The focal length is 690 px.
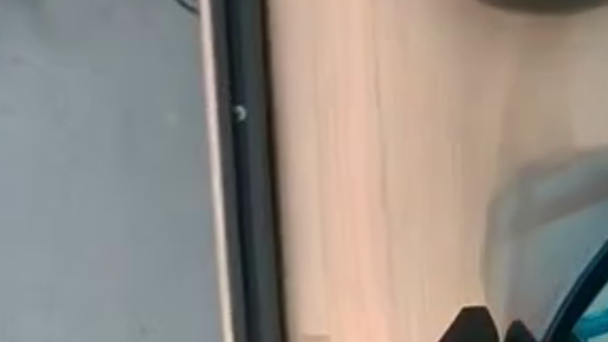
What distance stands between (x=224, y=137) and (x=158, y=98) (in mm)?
999

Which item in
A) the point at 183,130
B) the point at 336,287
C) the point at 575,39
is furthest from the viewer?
the point at 183,130

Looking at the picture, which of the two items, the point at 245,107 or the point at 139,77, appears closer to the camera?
the point at 245,107

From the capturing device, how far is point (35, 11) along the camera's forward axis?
51.76 inches

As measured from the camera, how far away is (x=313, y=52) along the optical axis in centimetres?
27.6

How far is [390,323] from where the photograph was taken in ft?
0.852

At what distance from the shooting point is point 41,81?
4.324 feet

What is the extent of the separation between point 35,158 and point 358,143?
1.167 m

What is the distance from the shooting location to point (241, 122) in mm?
296

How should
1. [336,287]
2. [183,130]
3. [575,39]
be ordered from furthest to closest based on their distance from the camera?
[183,130]
[336,287]
[575,39]

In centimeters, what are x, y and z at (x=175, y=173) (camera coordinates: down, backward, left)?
(0.6, -126.3, 21.5)

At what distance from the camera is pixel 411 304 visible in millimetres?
256

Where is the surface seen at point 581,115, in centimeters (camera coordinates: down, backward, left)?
(-2.1, -23.7, -10.0)

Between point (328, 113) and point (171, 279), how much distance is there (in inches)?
41.40

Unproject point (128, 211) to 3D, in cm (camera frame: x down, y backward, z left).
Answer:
(7.4, -128.9, 29.9)

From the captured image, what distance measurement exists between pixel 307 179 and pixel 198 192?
993 mm

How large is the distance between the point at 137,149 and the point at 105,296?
27.1 cm

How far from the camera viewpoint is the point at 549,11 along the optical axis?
0.777 ft

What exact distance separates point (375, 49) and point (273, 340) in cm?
12.1

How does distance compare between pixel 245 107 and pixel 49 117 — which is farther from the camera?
pixel 49 117

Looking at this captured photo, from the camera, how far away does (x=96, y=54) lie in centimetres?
129.0

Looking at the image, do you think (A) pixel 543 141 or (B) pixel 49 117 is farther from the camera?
(B) pixel 49 117

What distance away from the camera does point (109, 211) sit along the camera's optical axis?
1298 millimetres
